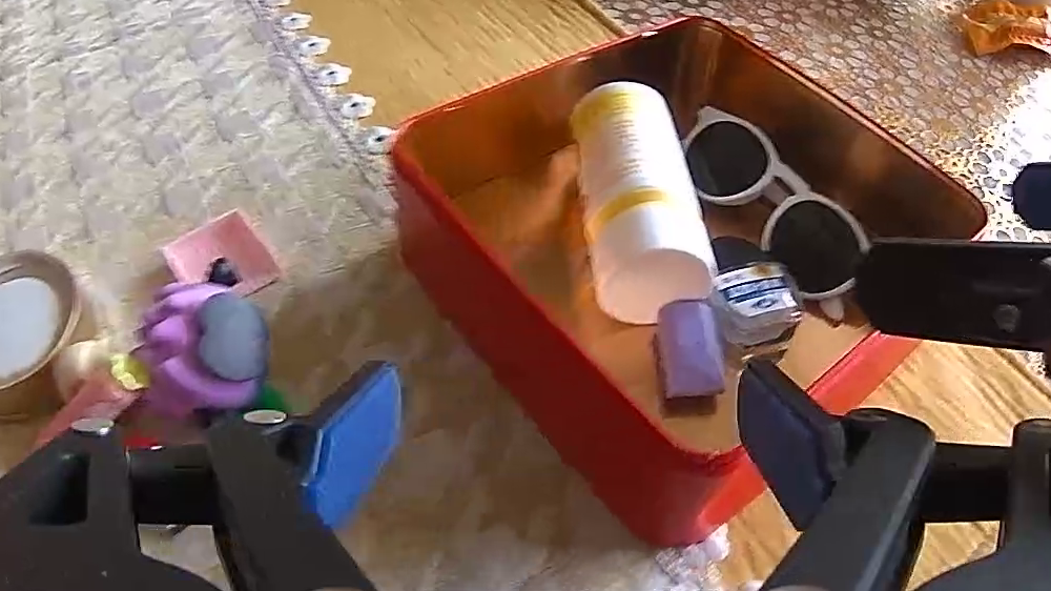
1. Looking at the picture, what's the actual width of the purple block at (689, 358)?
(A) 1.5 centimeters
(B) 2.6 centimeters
B
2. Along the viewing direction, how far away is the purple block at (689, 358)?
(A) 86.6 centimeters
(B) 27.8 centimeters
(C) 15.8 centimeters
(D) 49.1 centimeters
B
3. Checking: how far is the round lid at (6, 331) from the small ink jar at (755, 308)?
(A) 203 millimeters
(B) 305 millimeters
B
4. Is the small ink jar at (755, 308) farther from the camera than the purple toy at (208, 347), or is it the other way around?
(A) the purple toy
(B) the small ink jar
B
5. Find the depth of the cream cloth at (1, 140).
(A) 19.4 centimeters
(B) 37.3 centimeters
B
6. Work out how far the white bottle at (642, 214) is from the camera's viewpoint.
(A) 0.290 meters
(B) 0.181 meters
A
